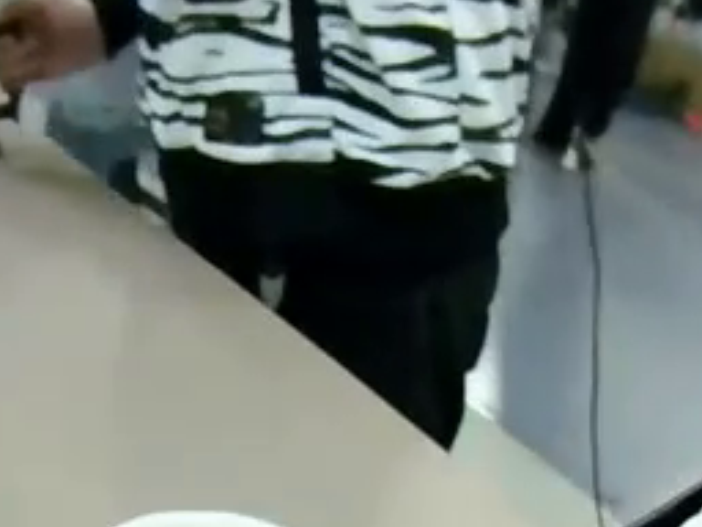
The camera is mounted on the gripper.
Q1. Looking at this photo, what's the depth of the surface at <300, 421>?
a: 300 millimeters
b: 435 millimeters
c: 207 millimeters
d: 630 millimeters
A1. d

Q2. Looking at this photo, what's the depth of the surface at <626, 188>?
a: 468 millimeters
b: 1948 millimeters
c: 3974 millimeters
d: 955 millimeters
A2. c

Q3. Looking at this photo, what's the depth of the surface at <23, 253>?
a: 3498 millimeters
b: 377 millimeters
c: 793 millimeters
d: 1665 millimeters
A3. c

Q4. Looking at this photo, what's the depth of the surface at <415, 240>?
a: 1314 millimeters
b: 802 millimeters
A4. b

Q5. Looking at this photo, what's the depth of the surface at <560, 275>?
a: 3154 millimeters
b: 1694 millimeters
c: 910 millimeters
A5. a

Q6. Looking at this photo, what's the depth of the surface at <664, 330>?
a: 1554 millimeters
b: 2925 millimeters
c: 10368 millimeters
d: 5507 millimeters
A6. b

